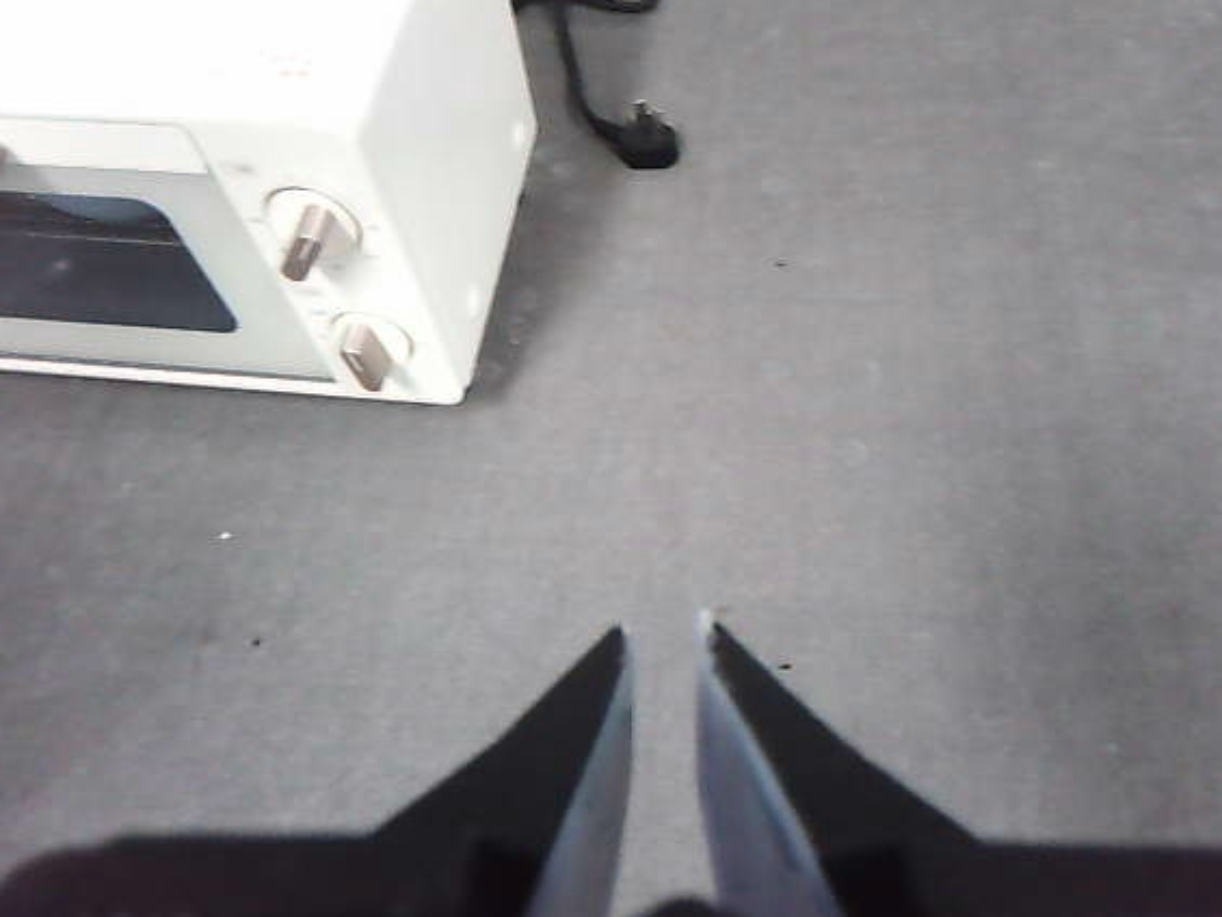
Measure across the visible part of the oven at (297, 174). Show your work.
True span ≈ 25.1 cm
Endpoints: (1, 174), (524, 174)
Apparent span = 524 - 1 = 523 px
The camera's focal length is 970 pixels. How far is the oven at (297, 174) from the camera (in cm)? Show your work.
Depth = focal length × true span / apparent span = 970 × 25.1 / 523 = 46.6 cm
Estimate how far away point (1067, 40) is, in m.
0.666
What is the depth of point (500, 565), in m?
0.478
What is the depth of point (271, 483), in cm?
50.7
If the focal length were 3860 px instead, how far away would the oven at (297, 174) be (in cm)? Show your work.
Depth = focal length × true span / apparent span = 3860 × 25.1 / 523 = 185.3 cm
